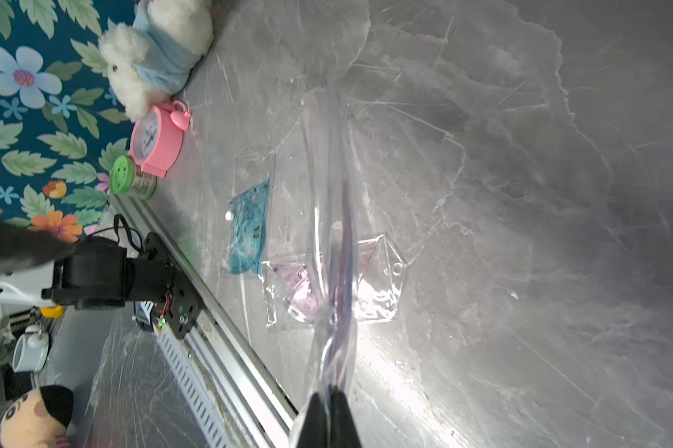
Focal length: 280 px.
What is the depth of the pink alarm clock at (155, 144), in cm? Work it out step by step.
Actual span ≈ 13.2 cm
Endpoints: (145, 172), (170, 103)
Span in the image = √((170 - 145)² + (172 - 103)²) = 73 px
Depth = focal length × actual span / span in the image = 280 × 13.2 / 73 = 50.6 cm
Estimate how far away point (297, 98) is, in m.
0.388
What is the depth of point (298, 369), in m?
0.330
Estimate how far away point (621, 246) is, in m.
0.203
